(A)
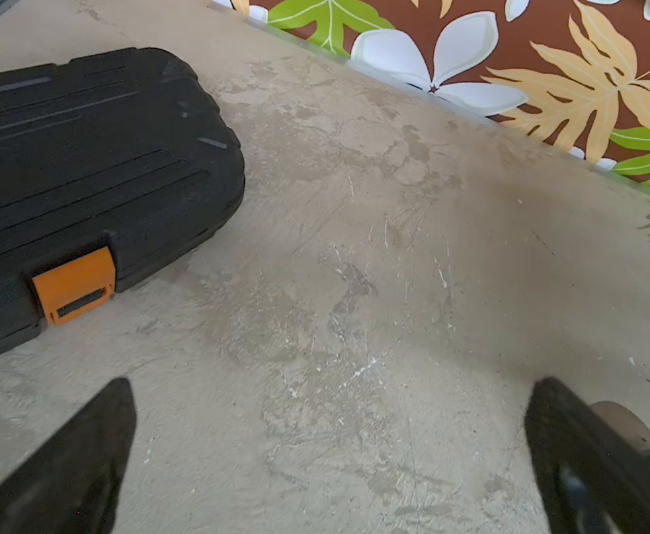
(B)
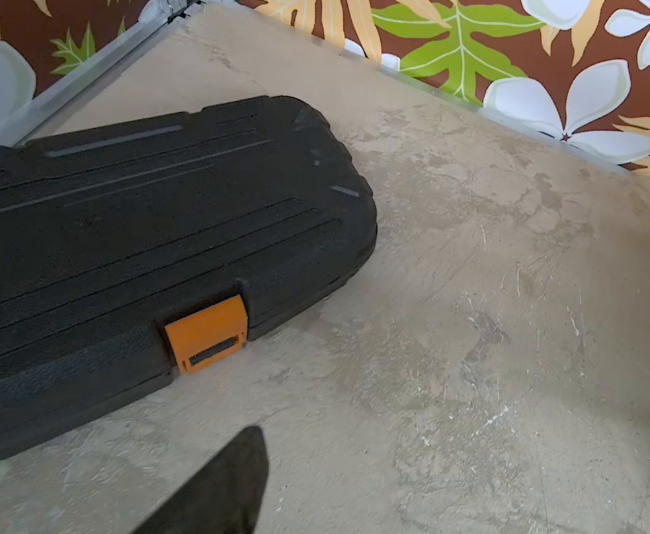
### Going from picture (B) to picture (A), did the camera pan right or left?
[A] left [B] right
B

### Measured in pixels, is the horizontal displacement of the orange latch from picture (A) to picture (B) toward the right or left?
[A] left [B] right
B

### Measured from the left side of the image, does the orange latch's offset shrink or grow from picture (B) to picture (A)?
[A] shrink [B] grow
A

